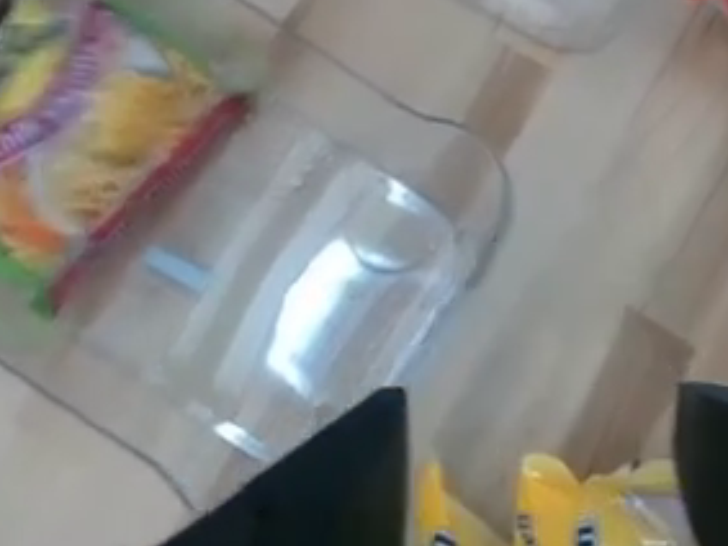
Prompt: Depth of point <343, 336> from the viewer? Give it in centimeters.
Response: 40.2 centimeters or so.

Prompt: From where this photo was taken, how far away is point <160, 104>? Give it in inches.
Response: About 15.3 inches from the camera.

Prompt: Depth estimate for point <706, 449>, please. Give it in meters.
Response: Somewhere near 0.091 meters.

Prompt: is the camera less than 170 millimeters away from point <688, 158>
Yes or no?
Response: no

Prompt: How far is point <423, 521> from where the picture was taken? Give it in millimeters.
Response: Approximately 354 millimeters.

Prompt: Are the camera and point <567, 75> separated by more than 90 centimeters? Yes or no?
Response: no

